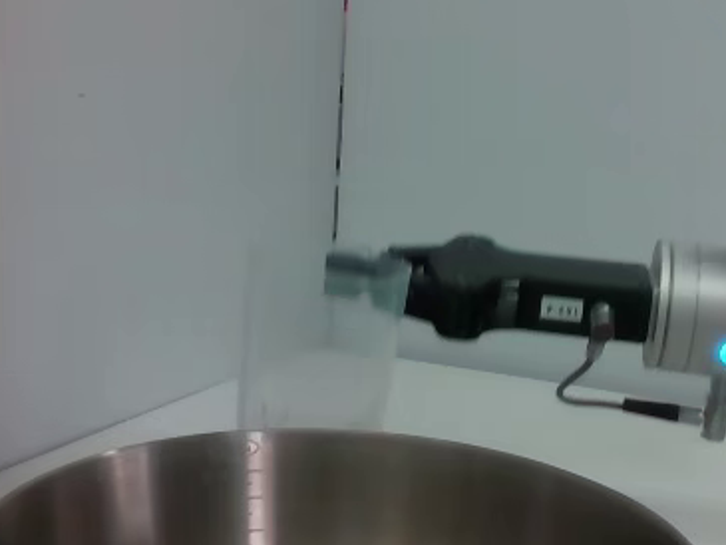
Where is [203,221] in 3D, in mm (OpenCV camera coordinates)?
(-111, -35, 841)

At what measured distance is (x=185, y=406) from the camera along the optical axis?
81.5 cm

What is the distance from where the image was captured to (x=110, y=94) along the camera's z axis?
28.76 inches

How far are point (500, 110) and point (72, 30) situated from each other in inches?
15.58

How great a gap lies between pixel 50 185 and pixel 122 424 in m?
0.166

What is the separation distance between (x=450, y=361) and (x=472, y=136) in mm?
187

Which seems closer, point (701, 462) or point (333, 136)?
point (701, 462)

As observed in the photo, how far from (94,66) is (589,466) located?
0.382 meters

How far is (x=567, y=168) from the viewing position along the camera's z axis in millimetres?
956

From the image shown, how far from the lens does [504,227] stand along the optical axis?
0.983m

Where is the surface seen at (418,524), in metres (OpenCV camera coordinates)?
(0.022, 0.099, 0.477)

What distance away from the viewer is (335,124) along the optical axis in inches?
40.22

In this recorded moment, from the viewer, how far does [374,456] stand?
486 millimetres

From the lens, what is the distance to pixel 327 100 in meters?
1.002

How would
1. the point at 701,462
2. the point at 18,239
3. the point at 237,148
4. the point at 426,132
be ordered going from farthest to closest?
the point at 426,132, the point at 237,148, the point at 701,462, the point at 18,239

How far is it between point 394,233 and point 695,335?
0.526 metres

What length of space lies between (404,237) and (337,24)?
18.7 centimetres

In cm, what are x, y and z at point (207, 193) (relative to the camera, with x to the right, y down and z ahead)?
(-10.8, -5.5, 84.1)

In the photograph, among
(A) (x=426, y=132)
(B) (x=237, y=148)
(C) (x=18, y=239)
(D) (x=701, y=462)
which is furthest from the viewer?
(A) (x=426, y=132)

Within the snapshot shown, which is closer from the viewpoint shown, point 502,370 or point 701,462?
point 701,462

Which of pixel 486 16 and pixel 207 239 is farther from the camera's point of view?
pixel 486 16

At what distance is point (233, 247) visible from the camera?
0.882 metres

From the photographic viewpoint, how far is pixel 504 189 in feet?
3.217
